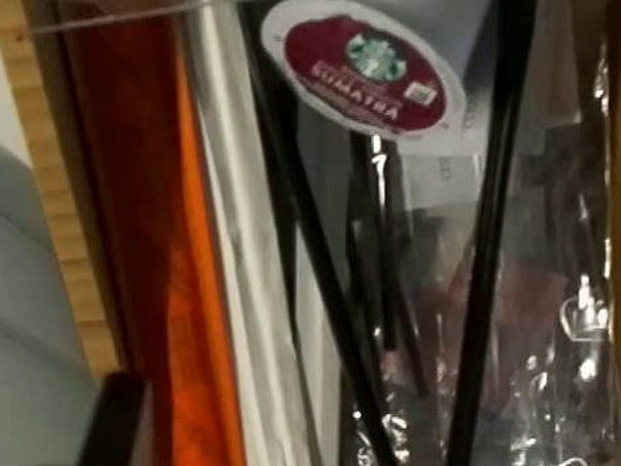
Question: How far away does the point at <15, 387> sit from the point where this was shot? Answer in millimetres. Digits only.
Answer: 821

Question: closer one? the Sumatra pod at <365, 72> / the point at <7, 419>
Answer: Sumatra pod at <365, 72>

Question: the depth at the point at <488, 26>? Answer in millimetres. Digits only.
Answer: 254

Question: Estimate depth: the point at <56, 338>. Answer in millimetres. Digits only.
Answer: 906

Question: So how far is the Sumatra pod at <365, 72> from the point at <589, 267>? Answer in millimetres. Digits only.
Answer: 106

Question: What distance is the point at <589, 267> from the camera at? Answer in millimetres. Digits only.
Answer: 293

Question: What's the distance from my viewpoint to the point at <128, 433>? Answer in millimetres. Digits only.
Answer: 131

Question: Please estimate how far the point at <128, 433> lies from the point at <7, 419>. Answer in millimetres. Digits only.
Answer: 718

